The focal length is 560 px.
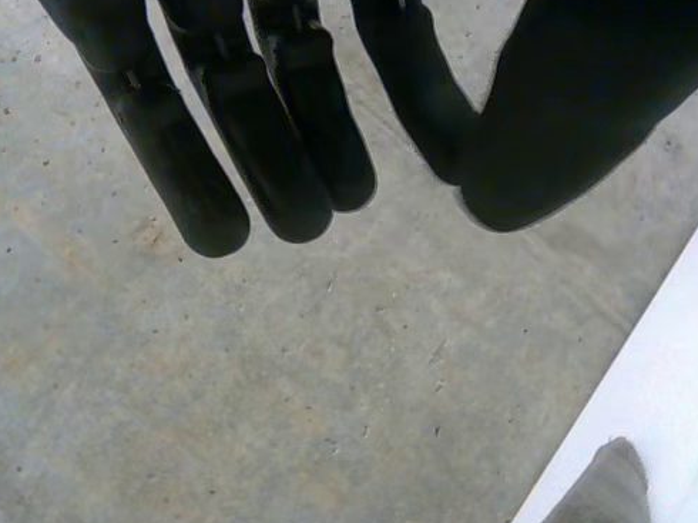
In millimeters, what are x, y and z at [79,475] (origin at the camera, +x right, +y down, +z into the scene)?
(-213, 169, 448)

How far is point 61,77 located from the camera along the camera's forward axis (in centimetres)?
51.9

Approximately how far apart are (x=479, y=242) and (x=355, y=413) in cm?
20.5

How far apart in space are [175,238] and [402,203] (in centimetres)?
21.5

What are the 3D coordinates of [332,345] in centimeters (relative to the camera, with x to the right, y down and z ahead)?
(-1.4, 7.5, 50.5)

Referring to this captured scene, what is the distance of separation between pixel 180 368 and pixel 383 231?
22.1cm

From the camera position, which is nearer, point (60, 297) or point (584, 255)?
point (60, 297)

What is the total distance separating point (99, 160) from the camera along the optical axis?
19.96 inches

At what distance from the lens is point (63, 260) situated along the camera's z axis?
1.583 ft

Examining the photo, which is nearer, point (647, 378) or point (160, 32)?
point (647, 378)

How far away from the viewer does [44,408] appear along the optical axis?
45.5 centimetres

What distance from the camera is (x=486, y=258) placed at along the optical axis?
550mm

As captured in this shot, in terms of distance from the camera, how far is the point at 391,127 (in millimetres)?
566

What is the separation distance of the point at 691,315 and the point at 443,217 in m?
0.24

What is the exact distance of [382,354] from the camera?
1.675ft

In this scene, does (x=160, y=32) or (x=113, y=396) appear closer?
(x=113, y=396)

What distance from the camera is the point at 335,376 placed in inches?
19.65

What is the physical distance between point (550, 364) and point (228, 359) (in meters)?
0.30

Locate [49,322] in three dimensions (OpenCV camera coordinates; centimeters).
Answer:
(-24.9, 5.1, 47.0)

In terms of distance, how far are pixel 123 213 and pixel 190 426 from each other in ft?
0.64

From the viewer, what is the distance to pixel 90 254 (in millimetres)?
488
